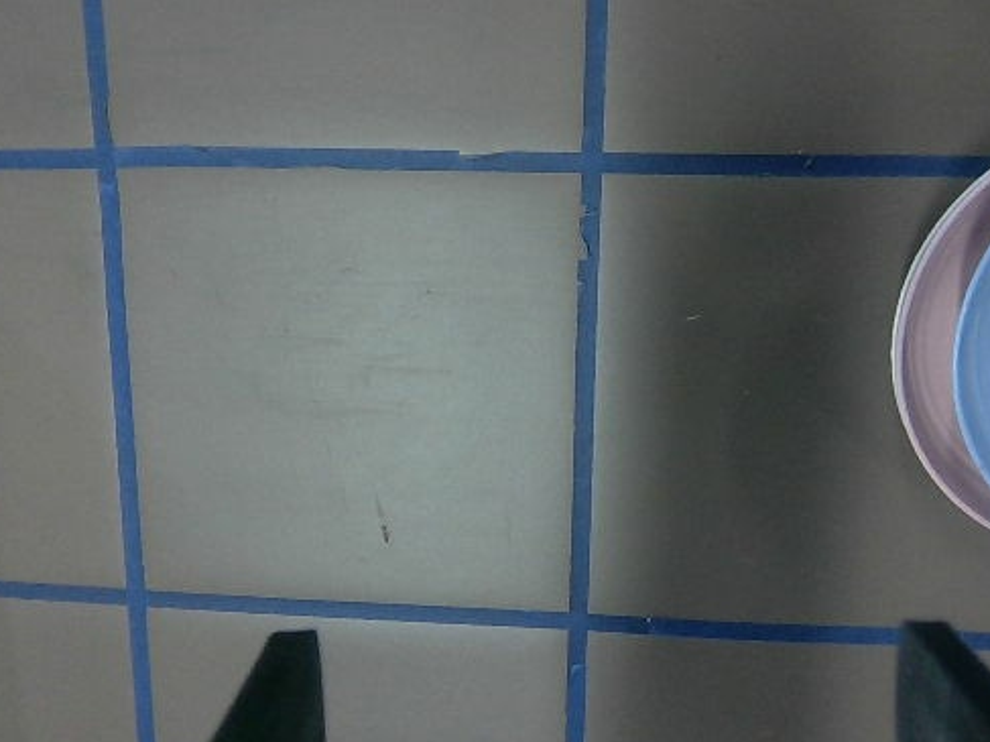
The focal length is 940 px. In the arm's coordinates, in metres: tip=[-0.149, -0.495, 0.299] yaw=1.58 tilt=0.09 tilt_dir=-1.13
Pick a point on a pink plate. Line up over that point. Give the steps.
Pink plate: at (956, 244)
Going straight down, the gripper lands at: (610, 329)
Gap right in the picture ~ 0.157 m
Gap up in the picture ~ 0.040 m
Picture right, in the arm's axes = (cos(yaw), sin(yaw)) = (cos(1.58), sin(1.58)) = (-0.009, 1.000)
Picture up, in the arm's axes = (-sin(yaw), cos(yaw)) = (-1.000, -0.009)
Move = gap right * picture right + gap up * picture up = 0.157 * (-0.009, 1.000) + 0.040 * (-1.000, -0.009) = (-0.041, 0.157) m
Target = tip + move = (-0.149, -0.495) + (-0.041, 0.157) = (-0.190, -0.338) m
Distance to move = sqrt((-0.041)**2 + 0.157**2) = 0.162 m
Lined up before moving (within 0.02 m)? 0.162 >= 0.02, so no
